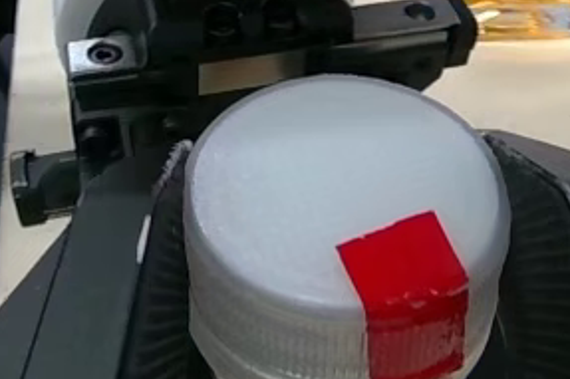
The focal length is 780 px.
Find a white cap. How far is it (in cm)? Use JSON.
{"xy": [316, 165], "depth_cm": 8.8}
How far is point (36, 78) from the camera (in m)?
0.389
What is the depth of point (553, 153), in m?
0.085
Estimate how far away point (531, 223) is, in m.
0.080
